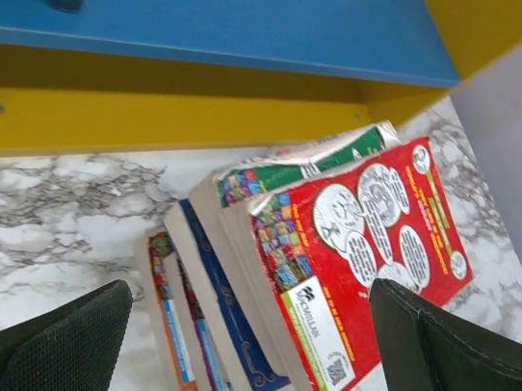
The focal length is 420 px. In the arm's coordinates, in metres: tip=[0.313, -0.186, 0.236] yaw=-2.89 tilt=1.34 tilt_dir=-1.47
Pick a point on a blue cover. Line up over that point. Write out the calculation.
Blue cover: at (264, 380)
Going straight down, the gripper lands at: (106, 360)
Error right in the picture: about 0.085 m
Error up in the picture: about -0.019 m
Picture right, in the arm's axes = (cos(yaw), sin(yaw)) = (cos(-2.89), sin(-2.89)) = (-0.969, -0.249)
Picture up, in the arm's axes = (-sin(yaw), cos(yaw)) = (0.249, -0.969)
Move = error right * picture right + error up * picture up = 0.085 * (-0.969, -0.249) + (-0.019) * (0.249, -0.969) = (-0.087, -0.003) m
Goal = tip + move = (0.313, -0.186) + (-0.087, -0.003) = (0.226, -0.189) m
Length of the move = sqrt((-0.087)^2 + (-0.003)^2) = 0.087 m
Already lined up (within 0.02 m)? 0.087 >= 0.02, so no
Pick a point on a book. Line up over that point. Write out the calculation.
Book: at (354, 226)
Going straight down, the gripper lands at: (106, 360)
Error right in the picture: about 0.110 m
Error up in the picture: about 0.074 m
Picture right, in the arm's axes = (cos(yaw), sin(yaw)) = (cos(-2.89), sin(-2.89)) = (-0.969, -0.249)
Picture up, in the arm's axes = (-sin(yaw), cos(yaw)) = (0.249, -0.969)
Move = error right * picture right + error up * picture up = 0.110 * (-0.969, -0.249) + 0.074 * (0.249, -0.969) = (-0.088, -0.099) m
Goal = tip + move = (0.313, -0.186) + (-0.088, -0.099) = (0.225, -0.285) m
Length of the move = sqrt((-0.088)^2 + (-0.099)^2) = 0.132 m
Already lined up (within 0.02 m)? 0.132 >= 0.02, so no
